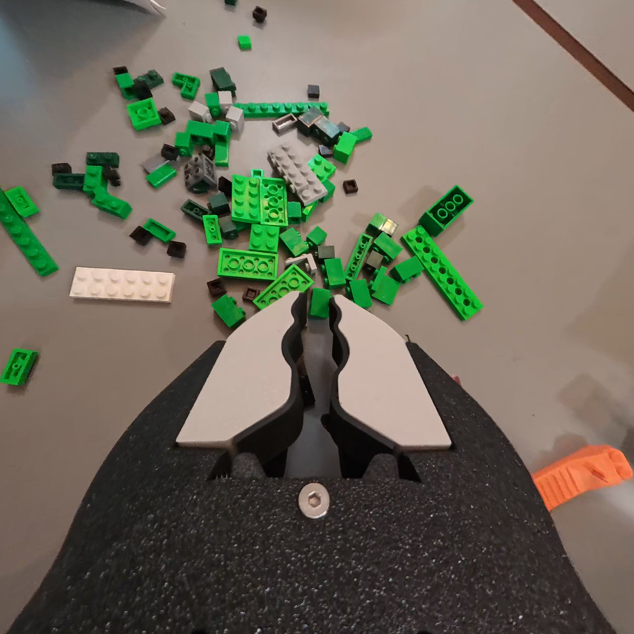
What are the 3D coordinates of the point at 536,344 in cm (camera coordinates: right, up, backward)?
(13.5, -1.7, -16.4)

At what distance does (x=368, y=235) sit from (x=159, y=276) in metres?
0.120

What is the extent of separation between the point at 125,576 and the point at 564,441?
0.205 metres

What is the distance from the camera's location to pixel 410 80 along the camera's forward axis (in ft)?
0.662

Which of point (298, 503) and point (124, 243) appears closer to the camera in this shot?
point (298, 503)

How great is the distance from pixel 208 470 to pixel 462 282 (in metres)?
0.162

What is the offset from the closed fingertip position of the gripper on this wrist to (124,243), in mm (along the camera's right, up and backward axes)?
(-108, 31, -6)

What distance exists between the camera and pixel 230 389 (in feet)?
0.248

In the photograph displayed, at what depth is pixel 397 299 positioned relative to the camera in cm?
16.1

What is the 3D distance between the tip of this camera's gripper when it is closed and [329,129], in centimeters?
11.6

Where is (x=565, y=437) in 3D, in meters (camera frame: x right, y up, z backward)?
(0.142, -0.069, -0.152)

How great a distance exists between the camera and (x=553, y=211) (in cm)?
18.9

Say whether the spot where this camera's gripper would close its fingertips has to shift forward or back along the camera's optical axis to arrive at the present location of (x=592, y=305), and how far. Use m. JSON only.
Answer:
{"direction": "forward", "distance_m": 0.031}

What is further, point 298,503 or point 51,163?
point 51,163

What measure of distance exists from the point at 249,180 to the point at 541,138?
8.80 inches

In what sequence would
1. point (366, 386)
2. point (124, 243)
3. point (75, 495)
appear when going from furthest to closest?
point (124, 243), point (75, 495), point (366, 386)

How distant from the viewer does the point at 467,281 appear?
169 mm

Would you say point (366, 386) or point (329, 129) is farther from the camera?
point (329, 129)

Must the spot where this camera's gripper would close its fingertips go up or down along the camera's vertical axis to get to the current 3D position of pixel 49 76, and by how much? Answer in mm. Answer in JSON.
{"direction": "up", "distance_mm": 141}

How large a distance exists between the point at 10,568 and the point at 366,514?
6.55 inches

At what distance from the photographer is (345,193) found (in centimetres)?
17.3

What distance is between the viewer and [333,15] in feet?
0.683

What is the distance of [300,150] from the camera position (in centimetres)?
17.7

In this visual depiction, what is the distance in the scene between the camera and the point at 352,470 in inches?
5.28

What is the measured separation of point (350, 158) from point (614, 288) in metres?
0.198

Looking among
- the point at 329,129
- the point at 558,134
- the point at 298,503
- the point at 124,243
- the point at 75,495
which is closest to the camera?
the point at 298,503

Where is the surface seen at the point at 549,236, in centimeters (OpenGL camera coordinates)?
(16.1, 5.6, -18.4)
